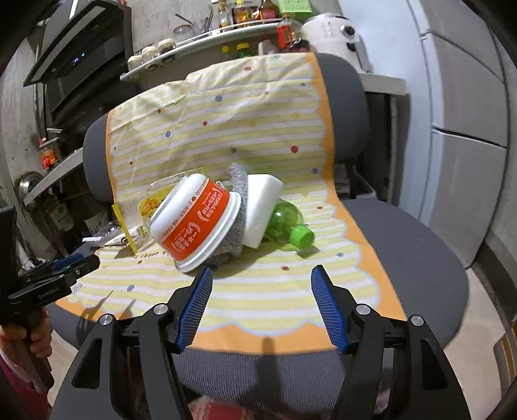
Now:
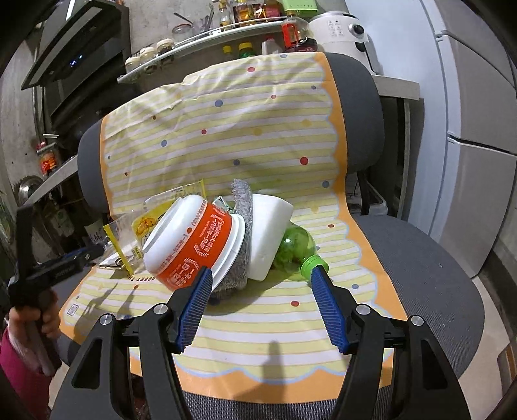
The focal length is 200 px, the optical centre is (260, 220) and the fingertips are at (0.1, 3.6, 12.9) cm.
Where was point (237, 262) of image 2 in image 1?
[234, 229]
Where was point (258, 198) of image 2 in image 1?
[252, 177]
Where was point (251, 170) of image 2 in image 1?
[247, 157]
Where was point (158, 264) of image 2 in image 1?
[164, 228]
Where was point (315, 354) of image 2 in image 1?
[303, 309]
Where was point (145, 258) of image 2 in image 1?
[152, 227]
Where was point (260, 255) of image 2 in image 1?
[254, 223]
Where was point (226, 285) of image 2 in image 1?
[224, 249]
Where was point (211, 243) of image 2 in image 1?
[211, 210]
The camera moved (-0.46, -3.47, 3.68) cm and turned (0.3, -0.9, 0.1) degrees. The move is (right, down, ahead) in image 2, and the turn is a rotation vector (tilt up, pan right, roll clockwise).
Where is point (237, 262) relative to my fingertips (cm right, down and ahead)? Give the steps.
In image 1: (234, 229)
Lens distortion: small
Corrected for the turn = (234, 229) rotated by (-0.3, 0.9, -0.1) degrees = (237, 230)
Disparity in y = 230 − 262 = -32 px
Pixels from centre = 230 − 220 = 10 px
Depth = (focal length × move down − pixels from centre × move ahead) / disparity = (200 × (-3.47) − 10 × 3.68) / (-32) = (-694 − 36.8) / (-32) = -730.8 / (-32) = 22.8 cm
Right of the camera = (x − centre x) × depth / focal length = (237 − 260) × 22.8 / 200 = -2.6 cm
Down from the camera = (y − centre y) × depth / focal length = (262 − 220) × 22.8 / 200 = 4.8 cm
Offset = (right, down, depth) − fingertips = (-2.6, 4.8, 22.8) − (0.1, 3.6, 12.9) = (-2.7, 1.2, 9.9) cm
Is that point where the fingertips would close? no
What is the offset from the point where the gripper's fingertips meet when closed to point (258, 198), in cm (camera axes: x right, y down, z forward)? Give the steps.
In image 1: (252, 177)
Lens distortion: small
Corrected for the turn = (252, 177) rotated by (-0.3, 0.9, -0.1) degrees = (255, 178)
Disparity in y = 178 − 198 = -20 px
Pixels from centre = 178 − 220 = -42 px
Depth = (focal length × move down − pixels from centre × move ahead) / disparity = (200 × (-3.47) − (-42) × 3.68) / (-20) = (-694 − (-154.56)) / (-20) = -539.44 / (-20) = 27.0 cm
Right of the camera = (x − centre x) × depth / focal length = (258 − 260) × 27.0 / 200 = -0.3 cm
Down from the camera = (y − centre y) × depth / focal length = (198 − 220) × 27.0 / 200 = -3.0 cm
Offset = (right, down, depth) − fingertips = (-0.3, -3.0, 27.0) − (0.1, 3.6, 12.9) = (-0.4, -6.6, 14.1) cm
Is that point where the fingertips would close? no
